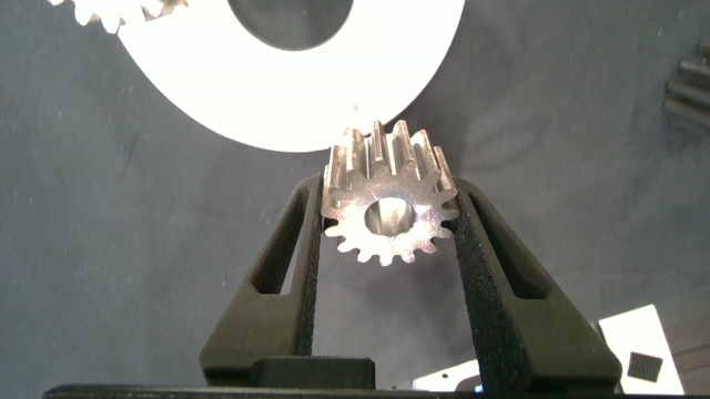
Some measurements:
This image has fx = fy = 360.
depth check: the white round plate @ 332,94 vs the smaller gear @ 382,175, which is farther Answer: the white round plate
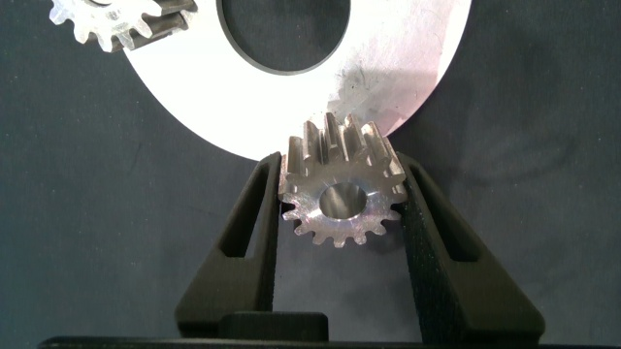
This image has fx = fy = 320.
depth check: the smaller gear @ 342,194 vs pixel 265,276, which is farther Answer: the smaller gear @ 342,194
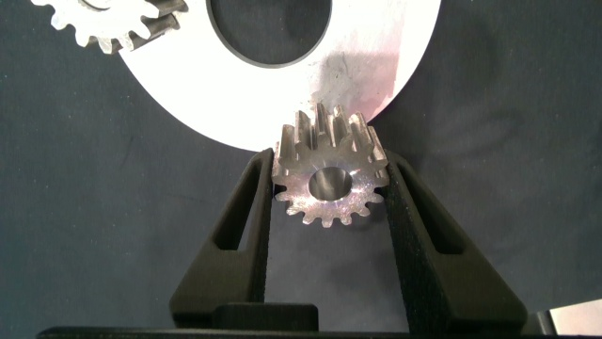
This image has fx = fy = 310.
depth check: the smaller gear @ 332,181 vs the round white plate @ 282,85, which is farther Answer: the round white plate
